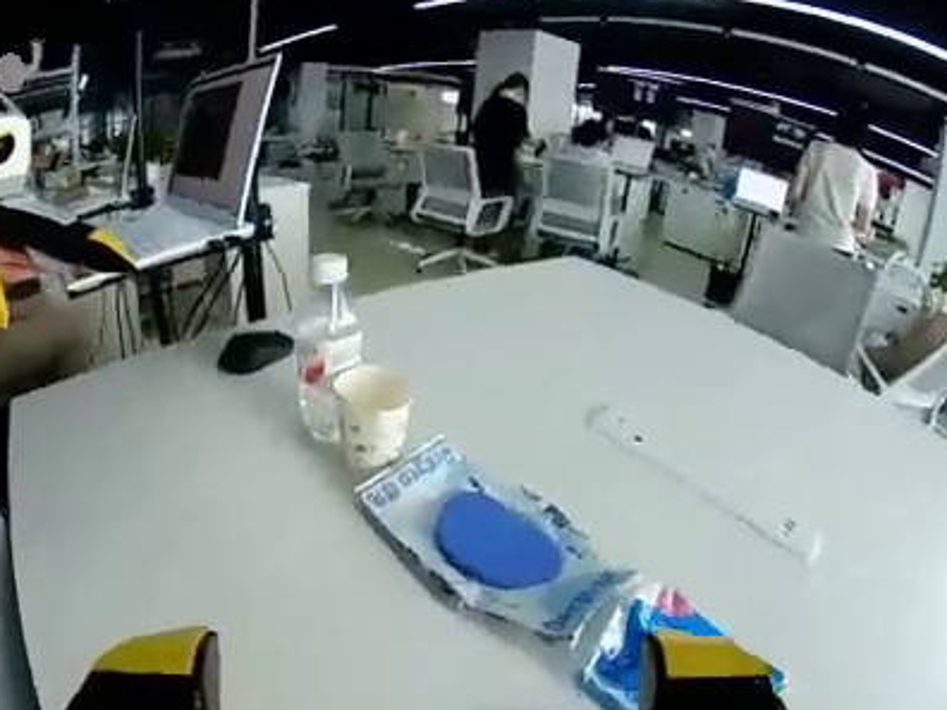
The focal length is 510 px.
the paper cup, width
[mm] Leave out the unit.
58
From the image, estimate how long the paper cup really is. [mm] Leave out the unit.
90
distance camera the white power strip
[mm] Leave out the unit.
393
